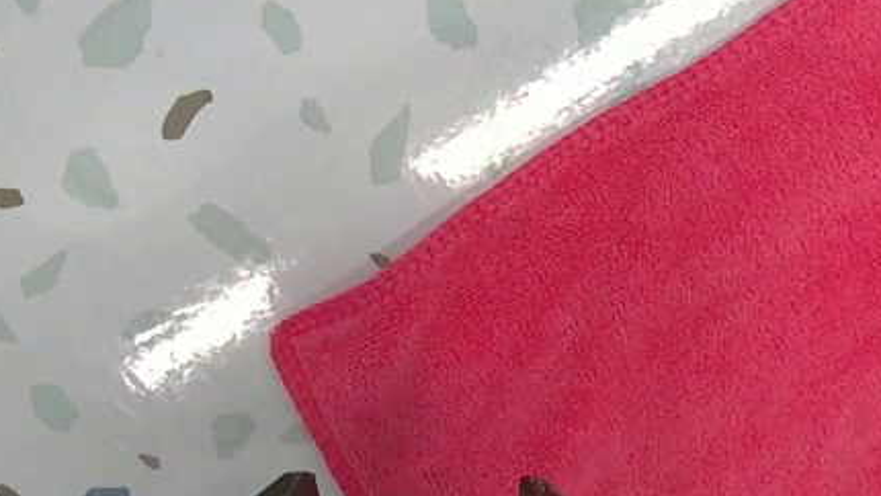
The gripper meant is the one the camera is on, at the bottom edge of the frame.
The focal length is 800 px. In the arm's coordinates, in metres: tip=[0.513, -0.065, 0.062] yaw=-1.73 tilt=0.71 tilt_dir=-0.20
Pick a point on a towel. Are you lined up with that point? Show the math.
Towel: at (775, 230)
Where the gripper would land if lowered straight down: (416, 436)
Gap right in the picture ≈ 0.086 m
Gap up in the picture ≈ 0.050 m
Picture right, in the arm's axes = (cos(yaw), sin(yaw)) = (cos(-1.73), sin(-1.73)) = (-0.159, -0.987)
Picture up, in the arm's axes = (-sin(yaw), cos(yaw)) = (0.987, -0.159)
Move = gap right × picture right + gap up × picture up = 0.086 × (-0.159, -0.987) + 0.050 × (0.987, -0.159) = (0.036, -0.093) m
Goal = tip + move = (0.513, -0.065) + (0.036, -0.093) = (0.549, -0.158) m
Length of the move = √(0.036² + (-0.093)²) = 0.100 m
Lined up (within 0.02 m)? 0.100 ≥ 0.02, so no
